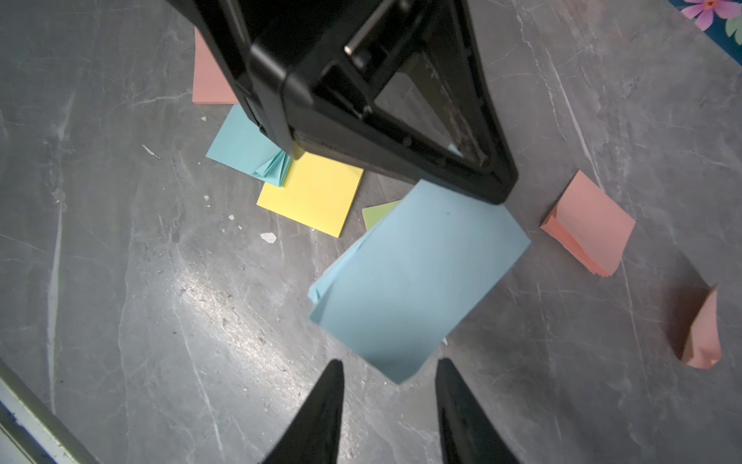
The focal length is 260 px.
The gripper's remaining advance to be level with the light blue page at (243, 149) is 170 mm.
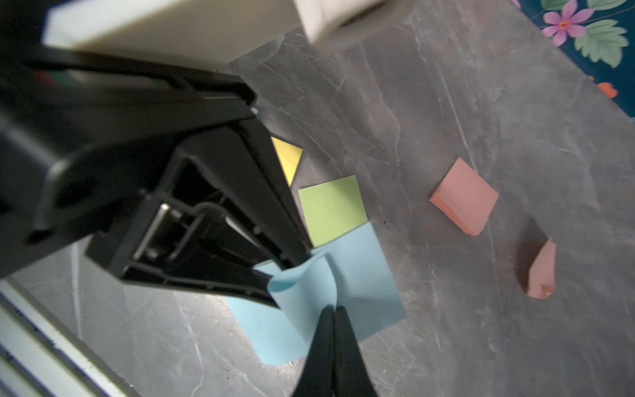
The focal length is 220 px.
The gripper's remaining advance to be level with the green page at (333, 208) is 182 mm.
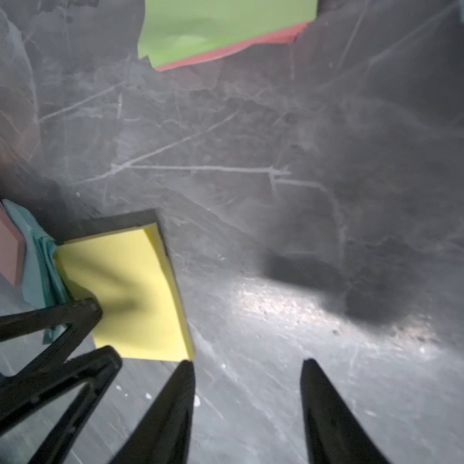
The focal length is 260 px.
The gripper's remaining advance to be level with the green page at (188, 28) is 63 mm.
